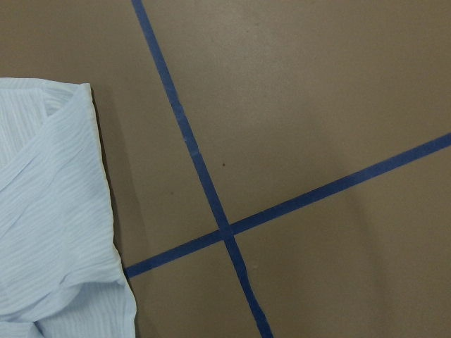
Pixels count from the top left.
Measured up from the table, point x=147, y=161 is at 0 mm.
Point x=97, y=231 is 17 mm above the table.
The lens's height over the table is 291 mm.
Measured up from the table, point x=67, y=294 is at 25 mm.
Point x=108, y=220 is 16 mm above the table.
